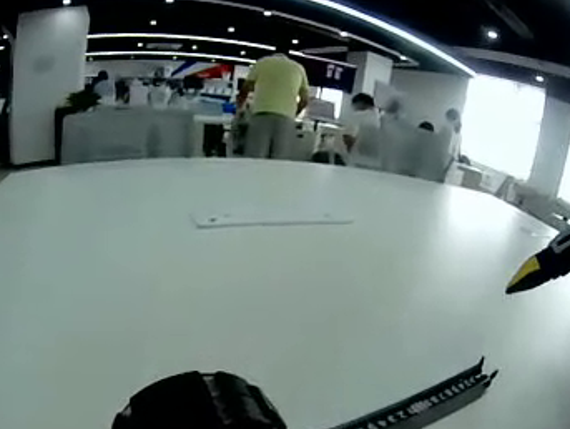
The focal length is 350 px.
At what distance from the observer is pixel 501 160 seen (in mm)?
4969

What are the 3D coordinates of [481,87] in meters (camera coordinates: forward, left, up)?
(5.236, -3.365, 2.430)

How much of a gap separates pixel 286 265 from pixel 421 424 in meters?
0.274

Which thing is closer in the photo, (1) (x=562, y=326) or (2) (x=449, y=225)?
(1) (x=562, y=326)

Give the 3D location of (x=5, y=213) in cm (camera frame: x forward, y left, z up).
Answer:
(51.4, 51.9, 3.7)

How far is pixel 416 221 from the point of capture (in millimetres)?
797

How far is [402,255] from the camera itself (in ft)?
1.860

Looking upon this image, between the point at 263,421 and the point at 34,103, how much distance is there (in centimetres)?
541.2

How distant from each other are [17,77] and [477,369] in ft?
18.558

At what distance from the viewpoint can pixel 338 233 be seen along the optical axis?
1.998 ft

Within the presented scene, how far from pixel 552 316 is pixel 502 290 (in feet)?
0.353

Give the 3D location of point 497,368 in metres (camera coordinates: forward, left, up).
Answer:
(0.305, -0.236, -0.151)

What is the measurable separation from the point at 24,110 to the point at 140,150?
4367 mm

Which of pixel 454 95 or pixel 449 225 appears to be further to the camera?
pixel 454 95

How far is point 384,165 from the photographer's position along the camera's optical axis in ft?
5.459

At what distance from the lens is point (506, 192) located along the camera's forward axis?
185.06 inches

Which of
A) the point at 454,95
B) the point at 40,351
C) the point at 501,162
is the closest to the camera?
the point at 40,351

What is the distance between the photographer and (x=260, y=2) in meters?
4.475

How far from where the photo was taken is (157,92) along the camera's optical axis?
18.726 feet

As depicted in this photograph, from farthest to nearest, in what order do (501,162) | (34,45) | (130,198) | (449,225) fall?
(501,162)
(34,45)
(449,225)
(130,198)

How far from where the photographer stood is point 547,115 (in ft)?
13.694

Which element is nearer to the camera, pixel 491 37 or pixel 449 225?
pixel 449 225

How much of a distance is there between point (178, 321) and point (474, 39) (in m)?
5.957
